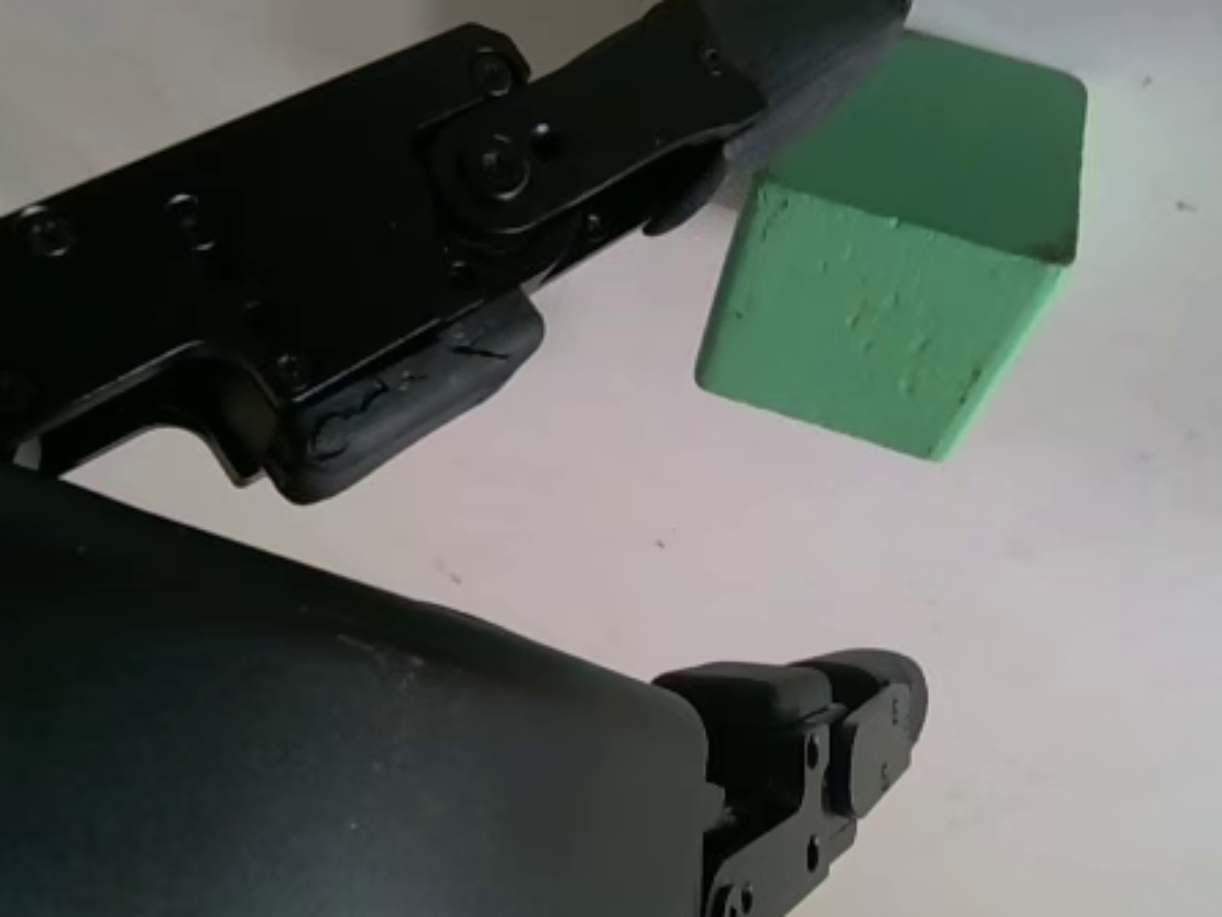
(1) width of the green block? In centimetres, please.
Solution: 4.6 centimeters
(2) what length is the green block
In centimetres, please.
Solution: 6.6 centimeters
